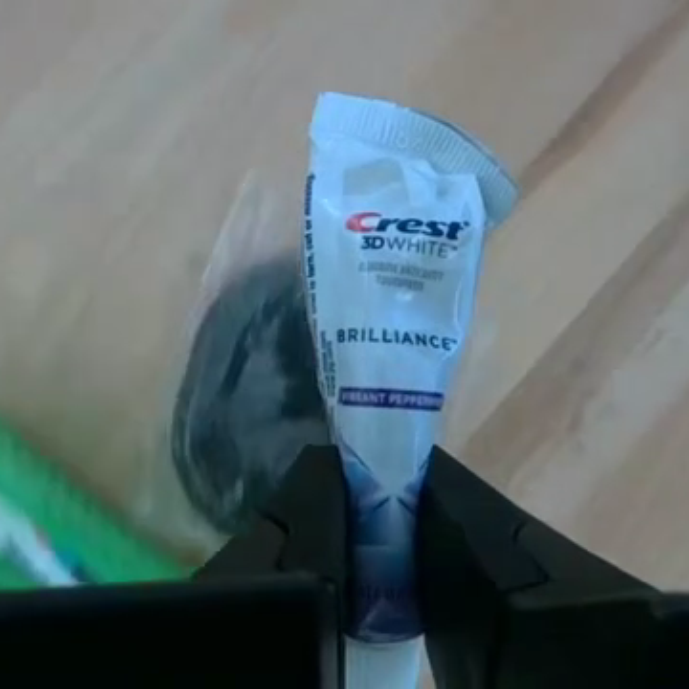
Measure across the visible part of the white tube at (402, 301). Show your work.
True span: about 7.7 cm
Opposite edges: (378, 639), (417, 112)
Apparent span = sqrt((417 - 378)^2 + (639 - 112)^2) = 528 px
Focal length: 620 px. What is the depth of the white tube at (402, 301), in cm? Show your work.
Distance from the camera = focal length * true span / apparent span = 620 * 7.7 / 528 = 9.0 cm
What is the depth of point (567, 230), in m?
0.213
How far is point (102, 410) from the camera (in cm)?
20.8
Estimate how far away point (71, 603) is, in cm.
3.5
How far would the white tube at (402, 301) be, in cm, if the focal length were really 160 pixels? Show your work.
Distance from the camera = focal length * true span / apparent span = 160 * 7.7 / 528 = 2.3 cm
